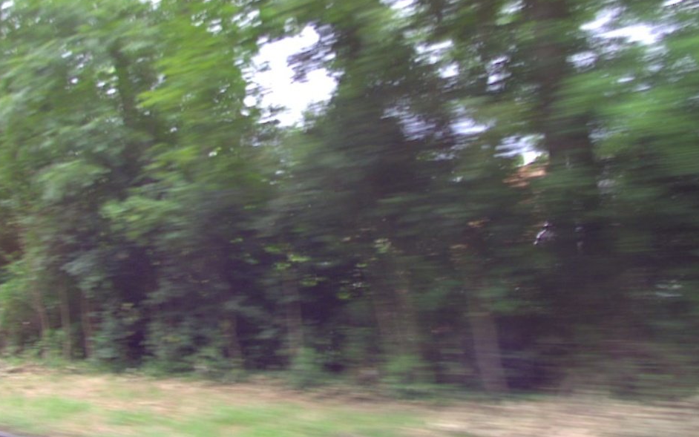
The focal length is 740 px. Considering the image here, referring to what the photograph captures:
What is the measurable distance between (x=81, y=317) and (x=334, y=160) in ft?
30.1

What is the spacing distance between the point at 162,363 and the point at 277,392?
384cm

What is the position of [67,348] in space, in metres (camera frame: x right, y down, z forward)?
(-5.39, 2.39, 13.47)

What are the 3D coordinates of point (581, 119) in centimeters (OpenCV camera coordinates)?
(220, -90, 764)

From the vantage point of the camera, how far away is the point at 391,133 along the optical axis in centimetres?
784

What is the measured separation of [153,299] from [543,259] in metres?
7.43

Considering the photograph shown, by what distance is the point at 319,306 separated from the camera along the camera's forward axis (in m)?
11.0

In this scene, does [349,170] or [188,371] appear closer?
[349,170]

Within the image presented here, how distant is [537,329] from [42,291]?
29.8ft

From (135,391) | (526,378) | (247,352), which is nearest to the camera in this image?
(526,378)

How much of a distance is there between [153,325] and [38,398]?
4.01 meters

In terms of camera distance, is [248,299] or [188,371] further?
[248,299]

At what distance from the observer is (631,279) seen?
7458 mm

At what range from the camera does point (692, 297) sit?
7.03 m

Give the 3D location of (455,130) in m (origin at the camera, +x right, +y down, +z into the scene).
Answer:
(1.05, -0.86, 7.87)

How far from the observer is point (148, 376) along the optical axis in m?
11.7

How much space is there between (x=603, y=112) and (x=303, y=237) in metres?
4.33

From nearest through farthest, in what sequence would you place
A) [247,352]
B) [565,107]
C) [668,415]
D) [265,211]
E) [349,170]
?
[668,415]
[565,107]
[349,170]
[265,211]
[247,352]

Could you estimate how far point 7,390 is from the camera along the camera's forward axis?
10299 mm

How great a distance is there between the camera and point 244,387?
10.2m

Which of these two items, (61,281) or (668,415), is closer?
(668,415)

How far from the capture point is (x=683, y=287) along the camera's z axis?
7.43 metres

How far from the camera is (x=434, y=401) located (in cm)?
814
